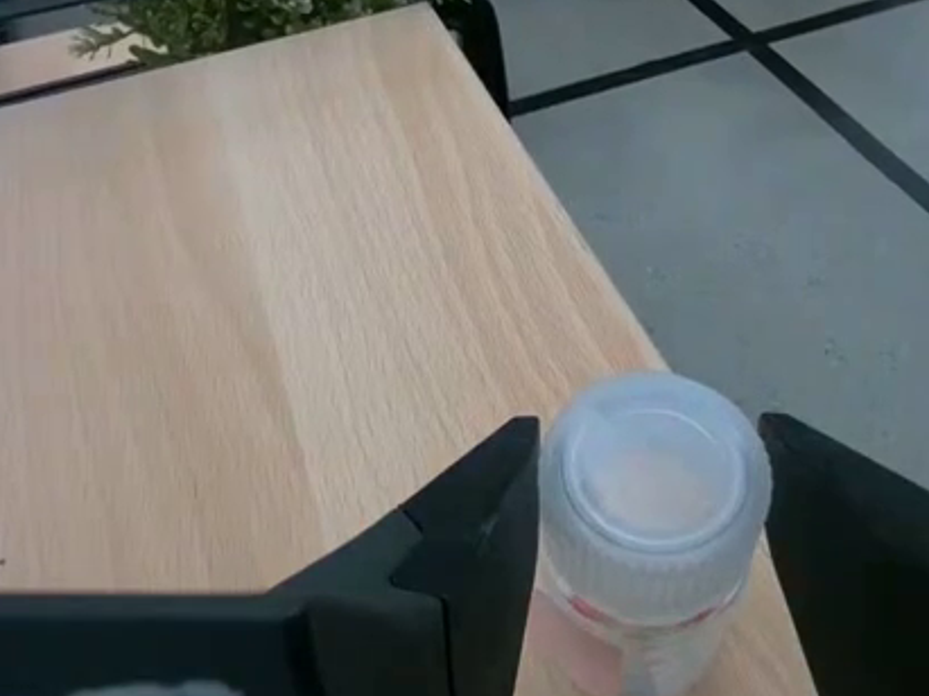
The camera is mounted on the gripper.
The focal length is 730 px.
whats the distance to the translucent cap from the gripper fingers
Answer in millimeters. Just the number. 7
